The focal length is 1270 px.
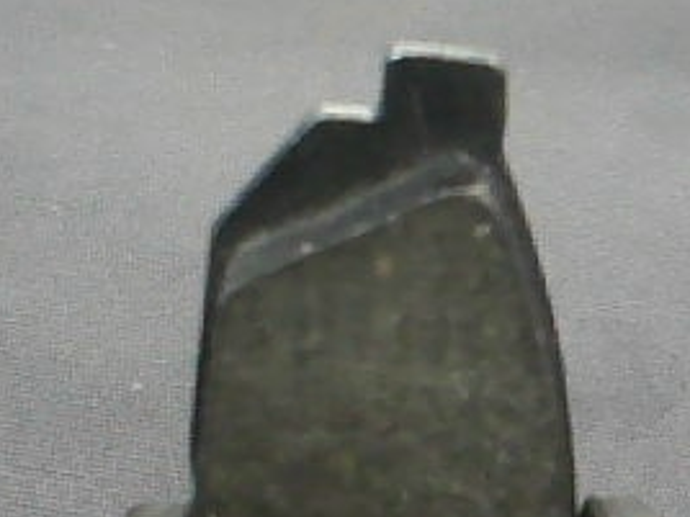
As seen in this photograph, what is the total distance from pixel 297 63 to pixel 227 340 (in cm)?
51.5

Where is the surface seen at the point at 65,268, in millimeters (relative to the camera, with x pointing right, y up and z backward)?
(-109, -4, -502)

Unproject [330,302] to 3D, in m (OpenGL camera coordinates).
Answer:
(-0.001, -0.004, -0.110)

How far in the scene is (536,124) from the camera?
57.1cm

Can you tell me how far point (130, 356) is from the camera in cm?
46.3

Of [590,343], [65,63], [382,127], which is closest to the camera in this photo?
[382,127]

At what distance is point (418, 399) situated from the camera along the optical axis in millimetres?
113

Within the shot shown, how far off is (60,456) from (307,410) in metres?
0.33

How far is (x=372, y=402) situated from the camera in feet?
0.37

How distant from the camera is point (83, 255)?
1.665ft

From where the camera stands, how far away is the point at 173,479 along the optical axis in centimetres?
41.6

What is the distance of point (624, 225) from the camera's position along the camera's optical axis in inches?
20.24

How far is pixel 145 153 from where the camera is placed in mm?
562

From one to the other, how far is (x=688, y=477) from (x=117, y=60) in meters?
0.35

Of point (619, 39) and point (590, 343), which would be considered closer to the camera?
point (590, 343)

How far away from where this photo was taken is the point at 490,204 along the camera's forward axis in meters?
0.11

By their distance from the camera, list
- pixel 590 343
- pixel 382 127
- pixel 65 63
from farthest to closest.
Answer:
pixel 65 63 > pixel 590 343 > pixel 382 127

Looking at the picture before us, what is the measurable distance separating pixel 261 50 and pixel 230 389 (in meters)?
0.53

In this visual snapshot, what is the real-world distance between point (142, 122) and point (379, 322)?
484 mm

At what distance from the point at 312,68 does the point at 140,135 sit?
0.09m

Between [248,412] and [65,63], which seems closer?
[248,412]

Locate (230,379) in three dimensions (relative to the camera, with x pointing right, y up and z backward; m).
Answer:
(-0.010, -0.011, -0.113)
